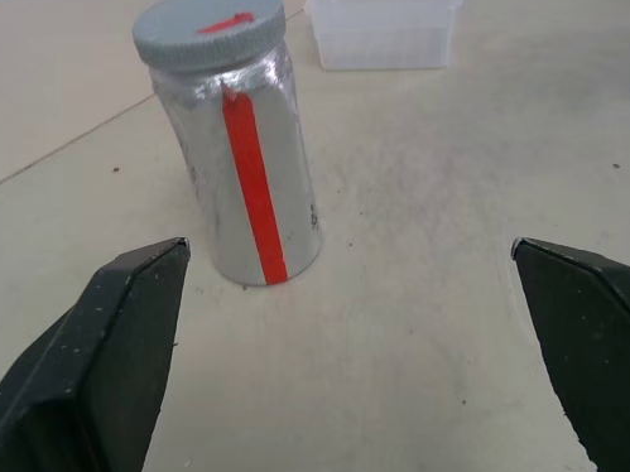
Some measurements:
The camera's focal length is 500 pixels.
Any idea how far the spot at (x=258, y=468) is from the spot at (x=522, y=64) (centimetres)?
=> 27.6 cm.
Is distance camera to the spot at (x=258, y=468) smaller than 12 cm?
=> No.
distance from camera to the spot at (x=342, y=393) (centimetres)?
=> 16.9 cm.
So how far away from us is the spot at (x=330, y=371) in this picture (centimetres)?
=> 17.5 cm.
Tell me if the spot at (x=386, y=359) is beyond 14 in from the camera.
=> No.
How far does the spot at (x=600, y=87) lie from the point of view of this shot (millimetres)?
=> 279 mm.
